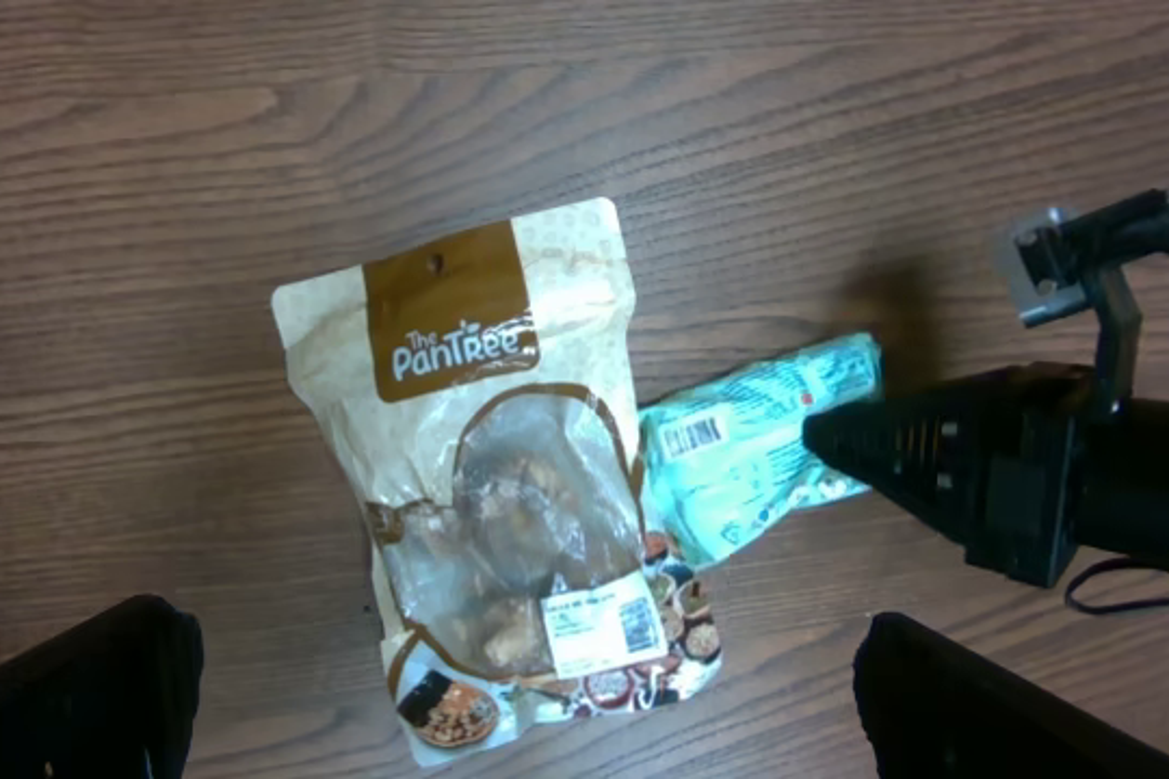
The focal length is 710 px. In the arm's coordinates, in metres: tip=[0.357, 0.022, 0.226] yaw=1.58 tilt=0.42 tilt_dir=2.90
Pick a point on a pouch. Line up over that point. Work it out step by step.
Pouch: at (503, 477)
Spot straight below the gripper: (469, 446)
Error right in the picture ≈ 0.015 m
Error up in the picture ≈ -0.013 m
Picture right, in the arm's axes = (cos(yaw), sin(yaw)) = (cos(1.58), sin(1.58)) = (-0.009, 1.000)
Picture up, in the arm's axes = (-sin(yaw), cos(yaw)) = (-1.000, -0.009)
Move = error right × picture right + error up × picture up = 0.015 × (-0.009, 1.000) + (-0.013) × (-1.000, -0.009) = (0.013, 0.015) m
Goal = tip + move = (0.357, 0.022) + (0.013, 0.015) = (0.370, 0.037) m
Length of the move = √(0.013² + 0.015²) = 0.01985 m
Lined up already (within 0.02 m)? 0.01985 < 0.02, so yes
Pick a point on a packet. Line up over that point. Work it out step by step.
Packet: at (750, 442)
Spot straight below the gripper: (469, 446)
Error right in the picture ≈ 0.128 m
Error up in the picture ≈ 0.000 m
Picture right, in the arm's axes = (cos(yaw), sin(yaw)) = (cos(1.58), sin(1.58)) = (-0.009, 1.000)
Picture up, in the arm's axes = (-sin(yaw), cos(yaw)) = (-1.000, -0.009)
Move = error right × picture right + error up × picture up = 0.128 × (-0.009, 1.000) + 0.000 × (-1.000, -0.009) = (-0.001, 0.128) m
Goal = tip + move = (0.357, 0.022) + (-0.001, 0.128) = (0.356, 0.150) m
Length of the move = √((-0.001)² + 0.128²) = 0.128 m
Lined up already (within 0.02 m)? 0.128 ≥ 0.02, so no
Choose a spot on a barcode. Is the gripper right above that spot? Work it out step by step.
Barcode: at (693, 436)
Spot straight below the gripper: (469, 446)
Error right in the picture ≈ 0.102 m
Error up in the picture ≈ 0.003 m
Picture right, in the arm's axes = (cos(yaw), sin(yaw)) = (cos(1.58), sin(1.58)) = (-0.009, 1.000)
Picture up, in the arm's axes = (-sin(yaw), cos(yaw)) = (-1.000, -0.009)
Move = error right × picture right + error up × picture up = 0.102 × (-0.009, 1.000) + 0.003 × (-1.000, -0.009) = (-0.004, 0.102) m
Goal = tip + move = (0.357, 0.022) + (-0.004, 0.102) = (0.353, 0.124) m
Length of the move = √((-0.004)² + 0.102²) = 0.102 m
Lined up (within 0.02 m)? 0.102 ≥ 0.02, so no
